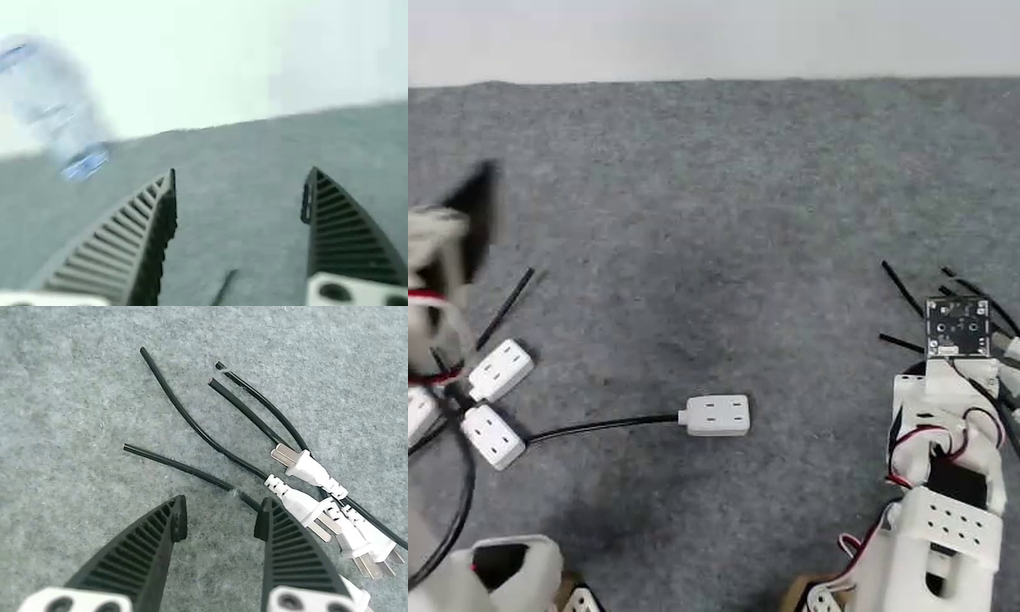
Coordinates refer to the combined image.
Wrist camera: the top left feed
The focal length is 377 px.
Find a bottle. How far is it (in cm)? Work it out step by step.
Position in the image: (46, 102)
Edge pixels: (3, 41), (104, 161)
Size in pixels = √((104 - 3)² + (161 - 41)²) = 157 px
Real size ≈ 21.3 cm
Distance = focal length × real size / size in pixels = 377 × 21.3 / 157 = 51.1 cm
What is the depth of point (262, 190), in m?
0.493
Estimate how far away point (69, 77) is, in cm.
52.5
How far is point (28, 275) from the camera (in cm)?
45.5
